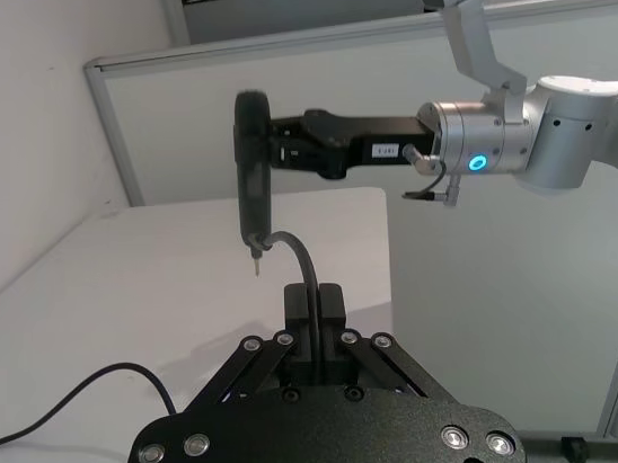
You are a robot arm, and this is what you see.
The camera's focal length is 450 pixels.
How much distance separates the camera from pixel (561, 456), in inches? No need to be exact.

46 in

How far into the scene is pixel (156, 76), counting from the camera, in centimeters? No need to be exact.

74 cm

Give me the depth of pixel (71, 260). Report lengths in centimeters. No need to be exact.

60 cm

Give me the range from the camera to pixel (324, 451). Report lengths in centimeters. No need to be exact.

9 cm

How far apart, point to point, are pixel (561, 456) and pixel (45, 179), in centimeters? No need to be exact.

135 cm

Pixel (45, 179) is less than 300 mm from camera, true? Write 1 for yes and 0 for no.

0

